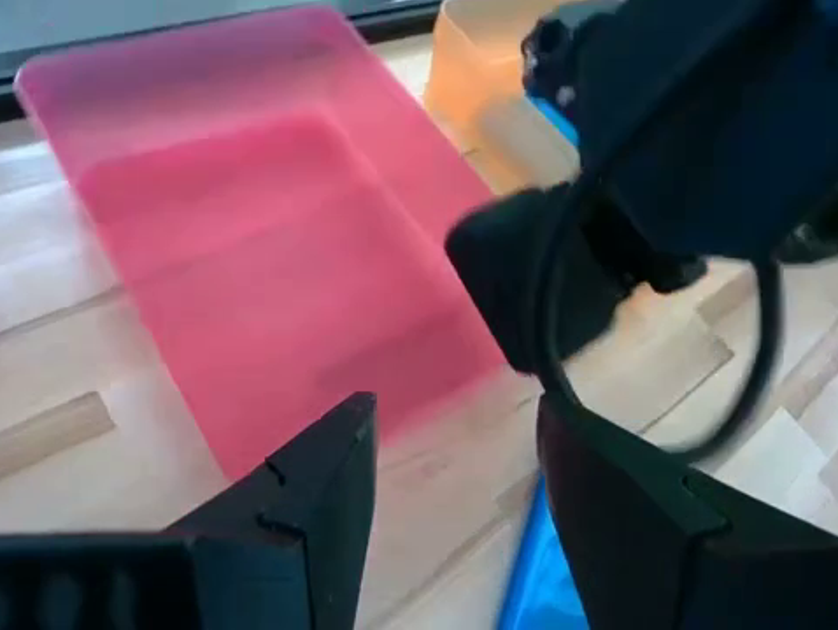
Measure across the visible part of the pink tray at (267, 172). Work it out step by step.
Real size: about 22.0 cm
Edges: (130, 293), (433, 127)
Size in the image = sqrt((433 - 130)^2 + (293 - 127)^2) = 345 px
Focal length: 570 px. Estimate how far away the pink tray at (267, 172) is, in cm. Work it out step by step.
Distance from the camera = focal length * real size / size in the image = 570 * 22.0 / 345 = 36.3 cm
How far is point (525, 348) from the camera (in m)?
0.19
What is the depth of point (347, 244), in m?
0.37
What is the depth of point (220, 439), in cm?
28.8
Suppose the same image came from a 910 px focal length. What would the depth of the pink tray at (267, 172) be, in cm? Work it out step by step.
Distance from the camera = focal length * real size / size in the image = 910 * 22.0 / 345 = 58.0 cm
